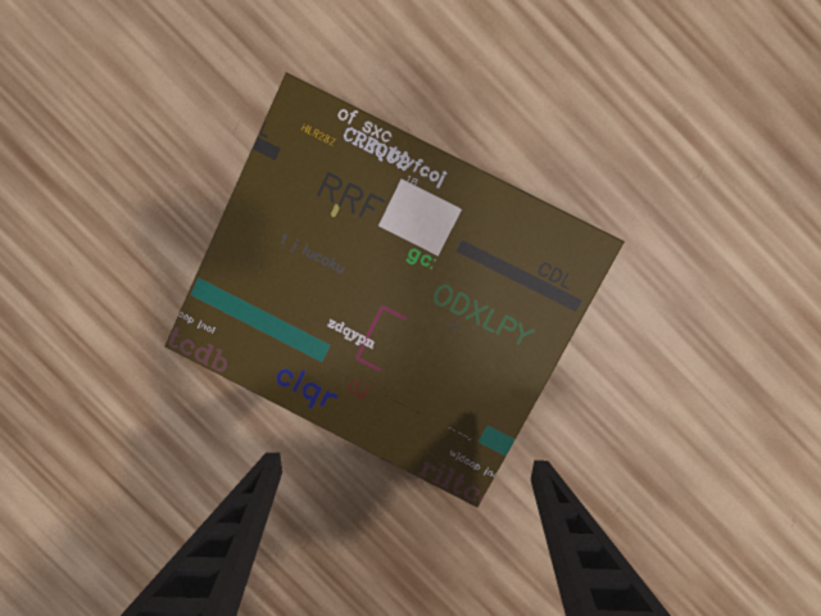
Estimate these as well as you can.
point (x=85, y=462) L/R of the fingertips = left
lateral correction for point (x=302, y=367) = left
the box at (x=389, y=290) position wrt fingertips (inches; count left and down and forward as positive) = 0.3, -1.2, 2.4
